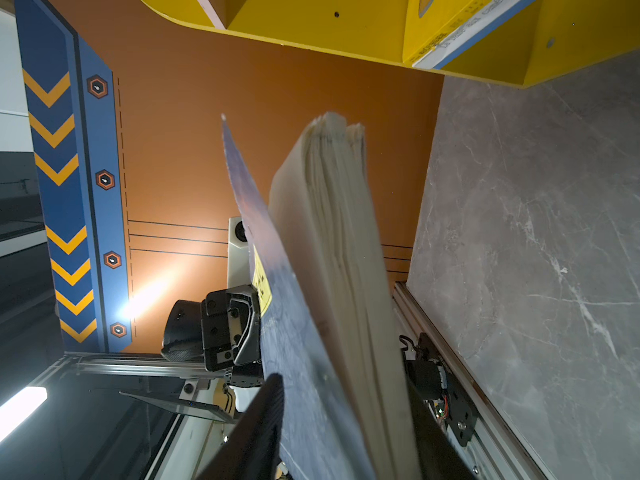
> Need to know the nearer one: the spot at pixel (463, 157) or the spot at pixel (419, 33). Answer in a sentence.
Between the spot at pixel (463, 157) and the spot at pixel (419, 33), the one closer to the camera is the spot at pixel (419, 33).
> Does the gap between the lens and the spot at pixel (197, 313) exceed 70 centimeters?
No.
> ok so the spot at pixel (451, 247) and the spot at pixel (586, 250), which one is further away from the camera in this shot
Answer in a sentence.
In terms of distance to the camera, between the spot at pixel (451, 247) and the spot at pixel (586, 250) the larger belongs to the spot at pixel (451, 247).
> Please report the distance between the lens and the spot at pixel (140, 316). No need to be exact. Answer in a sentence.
In camera coordinates, the spot at pixel (140, 316) has a depth of 80 centimeters.
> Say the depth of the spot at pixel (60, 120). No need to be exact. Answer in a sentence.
The distance from the camera to the spot at pixel (60, 120) is 65 centimeters.
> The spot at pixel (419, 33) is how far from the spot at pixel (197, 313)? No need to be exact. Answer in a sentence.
The estimated distance from the spot at pixel (419, 33) to the spot at pixel (197, 313) is 39 centimeters.
